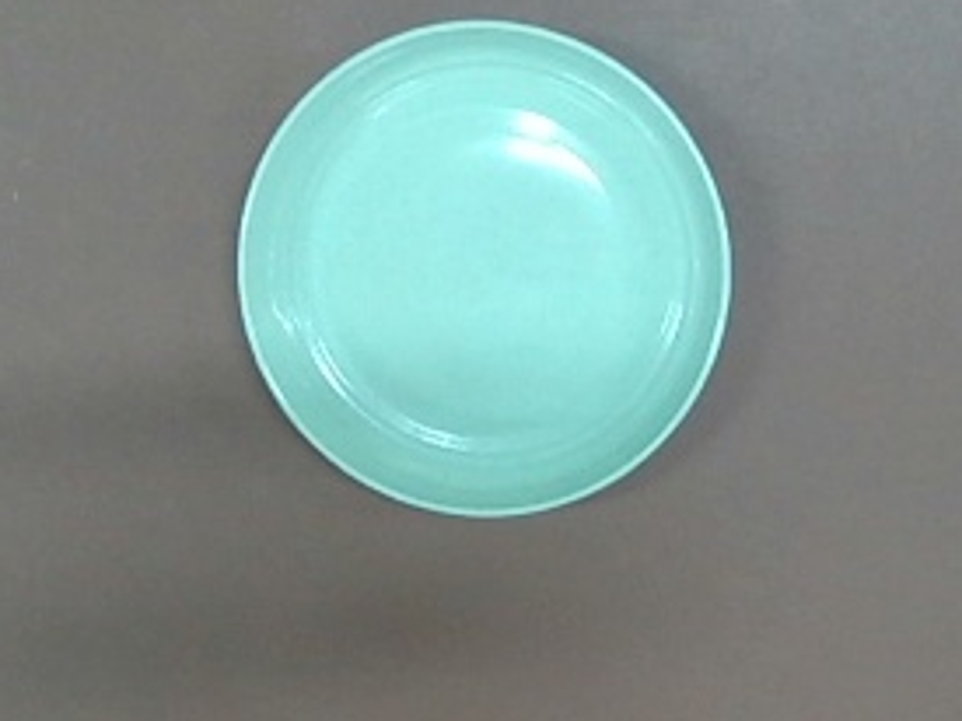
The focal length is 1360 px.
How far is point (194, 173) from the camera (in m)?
0.560
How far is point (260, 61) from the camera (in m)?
0.549
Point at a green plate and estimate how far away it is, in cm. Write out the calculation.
Location: (487, 253)
Edges: (239, 267), (729, 267)
Size in the image = 729 - 239 = 490 px
Real size ≈ 19.7 cm
Distance = focal length * real size / size in the image = 1360 * 19.7 / 490 = 54.7 cm
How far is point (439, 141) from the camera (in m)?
0.551
